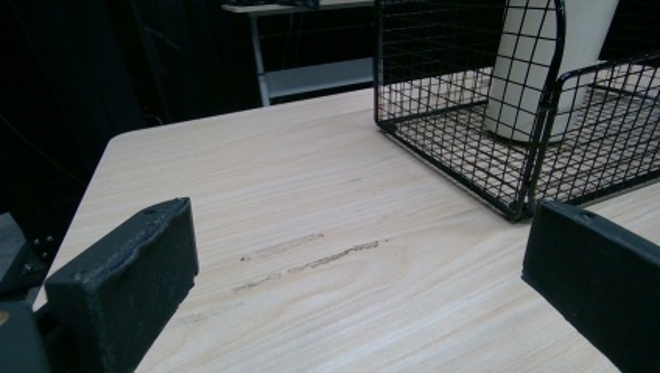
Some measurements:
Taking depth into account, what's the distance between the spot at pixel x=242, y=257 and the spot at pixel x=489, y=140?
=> Approximately 27 cm
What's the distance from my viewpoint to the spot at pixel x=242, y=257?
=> Approximately 22 cm
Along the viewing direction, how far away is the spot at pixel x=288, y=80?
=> Approximately 156 cm
